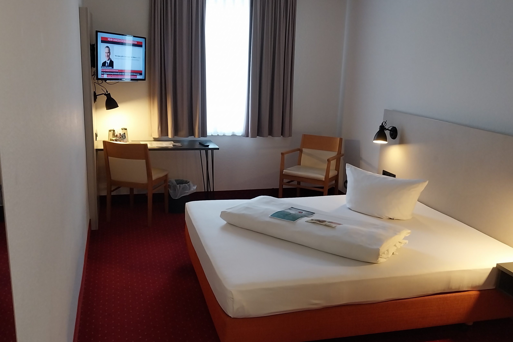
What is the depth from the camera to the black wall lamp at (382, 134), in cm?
465.6
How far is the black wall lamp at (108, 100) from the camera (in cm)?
479.8
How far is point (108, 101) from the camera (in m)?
4.724
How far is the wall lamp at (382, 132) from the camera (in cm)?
465.6
